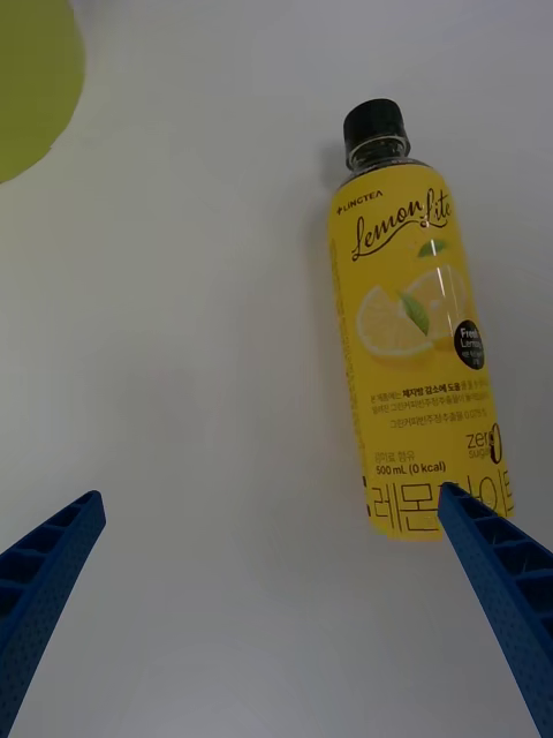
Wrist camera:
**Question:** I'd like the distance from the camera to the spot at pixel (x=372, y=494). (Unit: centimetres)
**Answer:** Approximately 20.0 centimeters

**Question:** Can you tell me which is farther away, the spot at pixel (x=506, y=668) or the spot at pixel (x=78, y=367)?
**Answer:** The spot at pixel (x=78, y=367)

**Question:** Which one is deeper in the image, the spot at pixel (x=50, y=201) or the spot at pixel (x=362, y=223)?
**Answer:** The spot at pixel (x=50, y=201)

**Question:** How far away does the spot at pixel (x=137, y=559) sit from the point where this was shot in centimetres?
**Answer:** Approximately 24.2 centimeters

